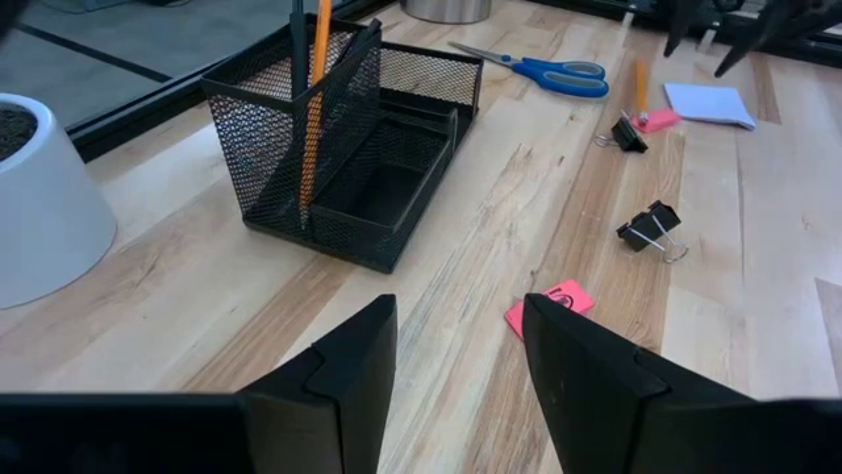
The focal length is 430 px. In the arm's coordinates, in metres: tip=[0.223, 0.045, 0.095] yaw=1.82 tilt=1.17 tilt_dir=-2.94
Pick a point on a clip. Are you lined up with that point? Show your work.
Clip: pixel (653, 223)
Spot straight below the gripper: (422, 466)
Error right in the image ≈ 0.144 m
Error up in the image ≈ 0.138 m
Image right, in the arm's axes = (cos(yaw), sin(yaw)) = (cos(1.82), sin(1.82)) = (-0.247, 0.969)
Image up, in the arm's axes = (-sin(yaw), cos(yaw)) = (-0.969, -0.247)
Move = error right × image right + error up × image up = 0.144 × (-0.247, 0.969) + 0.138 × (-0.969, -0.247) = (-0.169, 0.105) m
New position = tip + move = (0.223, 0.045) + (-0.169, 0.105) = (0.054, 0.150) m
Distance to move = √((-0.169)² + 0.105²) = 0.199 m
Lined up (within 0.02 m)? 0.199 ≥ 0.02, so no
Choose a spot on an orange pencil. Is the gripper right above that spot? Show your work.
Orange pencil: pixel (322, 26)
Spot straight below the gripper: (422, 466)
Error right in the image ≈ -0.072 m
Error up in the image ≈ 0.209 m
Image right, in the arm's axes = (cos(yaw), sin(yaw)) = (cos(1.82), sin(1.82)) = (-0.247, 0.969)
Image up, in the arm's axes = (-sin(yaw), cos(yaw)) = (-0.969, -0.247)
Move = error right × image right + error up × image up = -0.072 × (-0.247, 0.969) + 0.209 × (-0.969, -0.247) = (-0.185, -0.121) m
New position = tip + move = (0.223, 0.045) + (-0.185, -0.121) = (0.038, -0.076) m
Distance to move = √((-0.185)² + (-0.121)²) = 0.221 m
Lined up (within 0.02 m)? 0.221 ≥ 0.02, so no
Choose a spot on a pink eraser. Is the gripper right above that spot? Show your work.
Pink eraser: pixel (576, 298)
Spot straight below the gripper: (422, 466)
Error right in the image ≈ 0.089 m
Error up in the image ≈ 0.089 m
Image right, in the arm's axes = (cos(yaw), sin(yaw)) = (cos(1.82), sin(1.82)) = (-0.247, 0.969)
Image up, in the arm's axes = (-sin(yaw), cos(yaw)) = (-0.969, -0.247)
Move = error right × image right + error up × image up = 0.089 × (-0.247, 0.969) + 0.089 × (-0.969, -0.247) = (-0.108, 0.064) m
New position = tip + move = (0.223, 0.045) + (-0.108, 0.064) = (0.115, 0.109) m
Distance to move = √((-0.108)² + 0.064²) = 0.126 m
Lined up (within 0.02 m)? 0.126 ≥ 0.02, so no
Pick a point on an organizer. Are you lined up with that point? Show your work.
Organizer: pixel (399, 92)
Spot straight below the gripper: (422, 466)
Error right in the image ≈ -0.024 m
Error up in the image ≈ 0.317 m
Image right, in the arm's axes = (cos(yaw), sin(yaw)) = (cos(1.82), sin(1.82)) = (-0.247, 0.969)
Image up, in the arm's axes = (-sin(yaw), cos(yaw)) = (-0.969, -0.247)
Move = error right × image right + error up × image up = -0.024 × (-0.247, 0.969) + 0.317 × (-0.969, -0.247) = (-0.301, -0.102) m
New position = tip + move = (0.223, 0.045) + (-0.301, -0.102) = (-0.078, -0.057) m
Distance to move = √((-0.301)² + (-0.102)²) = 0.318 m
Lined up (within 0.02 m)? 0.318 ≥ 0.02, so no
